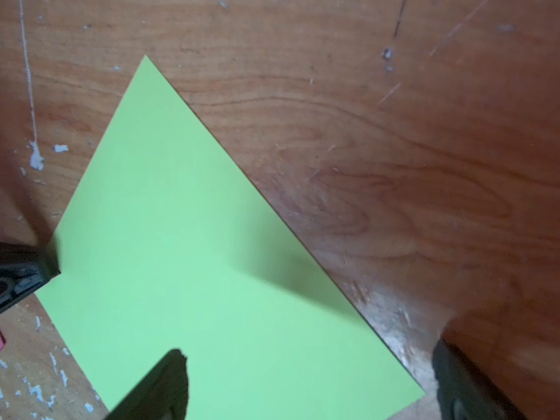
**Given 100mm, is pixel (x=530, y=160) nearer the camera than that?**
yep

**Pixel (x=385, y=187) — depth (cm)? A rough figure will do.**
Roughly 10cm from the viewpoint.

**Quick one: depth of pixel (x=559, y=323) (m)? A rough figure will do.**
About 0.08m from the camera.

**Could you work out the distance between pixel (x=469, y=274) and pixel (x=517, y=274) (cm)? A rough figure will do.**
1cm

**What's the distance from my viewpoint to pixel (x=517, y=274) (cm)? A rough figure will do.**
It's roughly 8cm from the lens.

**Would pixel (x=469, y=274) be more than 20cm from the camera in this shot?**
nope

